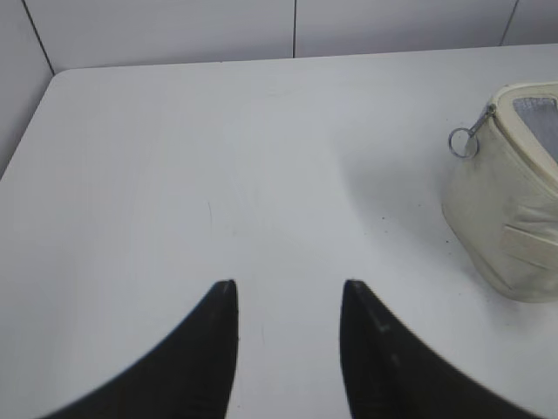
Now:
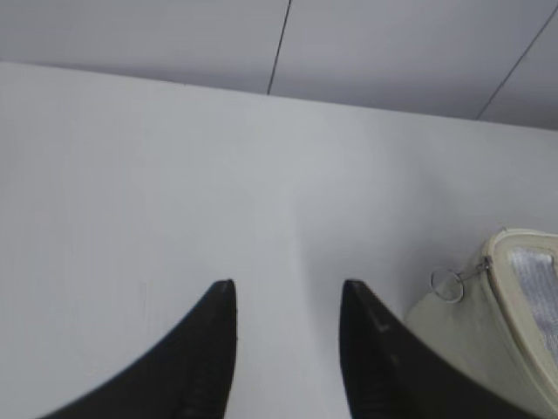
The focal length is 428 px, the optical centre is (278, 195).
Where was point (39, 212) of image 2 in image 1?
[121, 166]
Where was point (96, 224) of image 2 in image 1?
[166, 168]
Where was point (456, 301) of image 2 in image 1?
[473, 155]
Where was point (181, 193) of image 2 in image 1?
[230, 138]
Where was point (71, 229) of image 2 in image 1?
[147, 173]
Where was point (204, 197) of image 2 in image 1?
[250, 139]
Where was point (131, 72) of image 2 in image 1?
[175, 60]
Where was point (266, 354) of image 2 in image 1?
[319, 241]
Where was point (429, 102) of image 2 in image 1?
[447, 40]
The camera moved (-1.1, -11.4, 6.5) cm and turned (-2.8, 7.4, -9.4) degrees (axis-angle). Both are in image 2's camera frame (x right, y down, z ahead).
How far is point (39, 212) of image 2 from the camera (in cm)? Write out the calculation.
Same point in image 1: (121, 166)
Lens distortion: small
With the camera's turn undone = (121, 166) rotated by (2.8, -7.4, 9.4) degrees = (63, 111)
Parallax in y = 111 - 212 = -101 px
Pixels from centre = 111 - 195 = -84 px
Depth = (focal length * move down - pixels from centre * move ahead) / parallax = (428 * (-11.4) - (-84) * 6.5) / (-101) = (-4879.2 - (-546)) / (-101) = -4333.2 / (-101) = 42.9 cm
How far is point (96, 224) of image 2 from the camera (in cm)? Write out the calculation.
Same point in image 1: (166, 168)
Lens distortion: small
With the camera's turn undone = (166, 168) rotated by (2.8, -7.4, 9.4) degrees = (112, 122)
Parallax in y = 122 - 224 = -102 px
Pixels from centre = 122 - 195 = -73 px
Depth = (focal length * move down - pixels from centre * move ahead) / parallax = (428 * (-11.4) - (-73) * 6.5) / (-102) = (-4879.2 - (-474.5)) / (-102) = -4404.7 / (-102) = 43.2 cm
